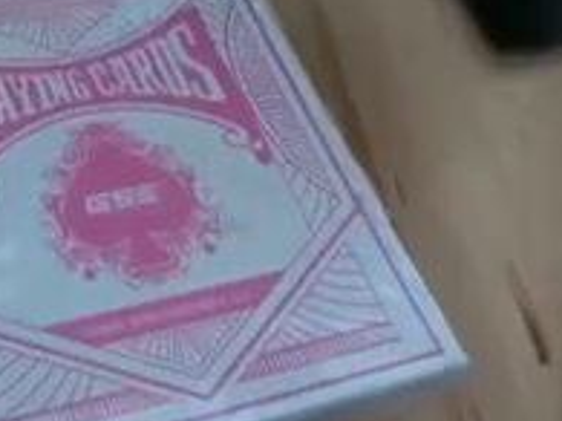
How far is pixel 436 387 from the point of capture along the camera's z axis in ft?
0.389

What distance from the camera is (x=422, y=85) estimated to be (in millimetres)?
173

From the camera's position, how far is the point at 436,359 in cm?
11.6

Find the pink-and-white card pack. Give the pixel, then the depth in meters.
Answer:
[119,188], 0.118 meters

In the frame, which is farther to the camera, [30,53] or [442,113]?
[442,113]

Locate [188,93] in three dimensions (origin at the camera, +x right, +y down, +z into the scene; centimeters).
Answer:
(-1.3, -1.6, 13.0)

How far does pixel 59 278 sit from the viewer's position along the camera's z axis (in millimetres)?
108

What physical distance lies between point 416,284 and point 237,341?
0.082 feet

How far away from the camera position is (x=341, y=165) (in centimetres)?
13.0

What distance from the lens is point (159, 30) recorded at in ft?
0.446

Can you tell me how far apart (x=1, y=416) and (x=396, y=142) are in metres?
0.088

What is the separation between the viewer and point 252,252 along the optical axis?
0.389 feet

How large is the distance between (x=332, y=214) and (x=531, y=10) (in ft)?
0.131

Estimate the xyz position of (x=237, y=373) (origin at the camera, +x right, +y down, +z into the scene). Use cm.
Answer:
(-0.5, 1.9, 10.8)

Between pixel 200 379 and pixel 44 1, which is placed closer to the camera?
pixel 200 379

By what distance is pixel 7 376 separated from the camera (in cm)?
9.9
